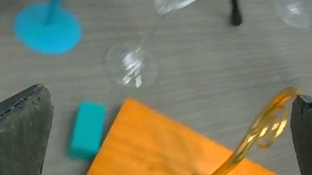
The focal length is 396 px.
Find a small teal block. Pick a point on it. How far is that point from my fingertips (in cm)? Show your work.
Where the fingertips would meet: pixel (172, 102), depth ≈ 14.9 cm
Small teal block: pixel (87, 128), depth ≈ 36.9 cm
Forward = object depth - fingertip depth = 36.9 - 14.9 = 22.0 cm
Right of the fingertips ≈ -8.4 cm
Down from the fingertips ≈ 5.1 cm
Total distance = √(forward² + right² + down²) = √(22.0² + (-8.4)² + 5.1²) = 24.1 cm
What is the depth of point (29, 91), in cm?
13.7
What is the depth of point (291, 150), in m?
0.488
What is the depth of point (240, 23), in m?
0.597
